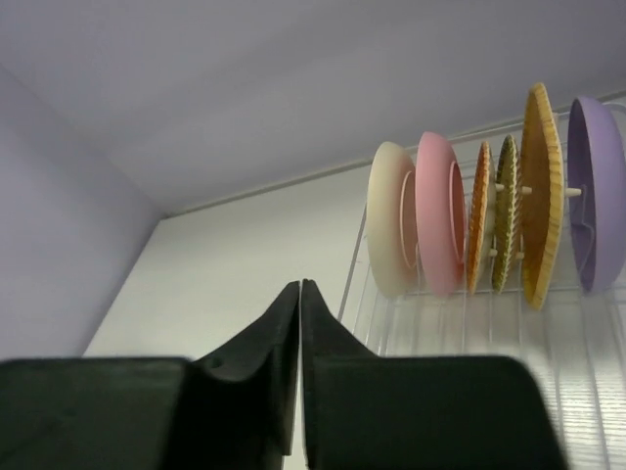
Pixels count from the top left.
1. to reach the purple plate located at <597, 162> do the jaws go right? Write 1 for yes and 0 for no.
1
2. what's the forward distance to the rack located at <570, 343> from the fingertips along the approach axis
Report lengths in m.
0.091 meters
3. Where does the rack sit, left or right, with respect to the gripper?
right
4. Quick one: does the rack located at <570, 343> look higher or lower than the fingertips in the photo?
lower
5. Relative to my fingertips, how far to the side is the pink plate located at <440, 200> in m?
0.127 meters to the right
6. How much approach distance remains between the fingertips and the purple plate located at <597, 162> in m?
0.149 meters
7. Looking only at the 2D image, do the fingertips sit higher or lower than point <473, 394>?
higher
